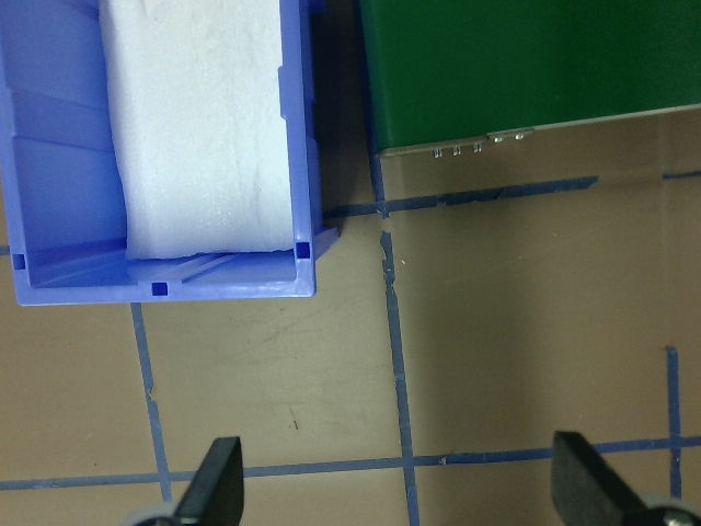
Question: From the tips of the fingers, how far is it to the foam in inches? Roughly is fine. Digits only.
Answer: 13

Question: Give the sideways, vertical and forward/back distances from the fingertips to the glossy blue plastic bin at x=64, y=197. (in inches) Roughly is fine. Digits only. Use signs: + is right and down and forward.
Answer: (-9, -3, +8)

